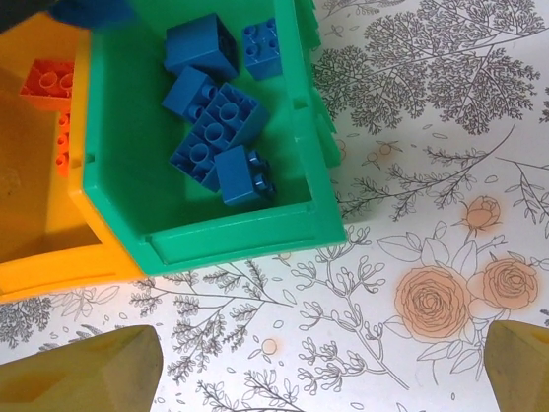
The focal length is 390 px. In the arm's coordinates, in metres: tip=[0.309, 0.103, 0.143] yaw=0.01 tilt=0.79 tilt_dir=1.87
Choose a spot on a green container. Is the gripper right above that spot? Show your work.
Green container: pixel (236, 240)
Going straight down, the gripper lands at: (386, 326)
Offset right in the image ≈ -0.073 m
Offset up in the image ≈ 0.046 m
Image right, in the arm's axes = (cos(yaw), sin(yaw)) = (cos(0.01), sin(0.01)) = (1.000, 0.010)
Image up, in the arm's axes = (-sin(yaw), cos(yaw)) = (-0.010, 1.000)
Move = offset right × image right + offset up × image up = -0.073 × (1.000, 0.010) + 0.046 × (-0.010, 1.000) = (-0.073, 0.045) m
Target = tip + move = (0.309, 0.103) + (-0.073, 0.045) = (0.236, 0.148) m
Length of the move = √((-0.073)² + 0.045²) = 0.086 m
Lined up (within 0.02 m)? 0.086 ≥ 0.02, so no
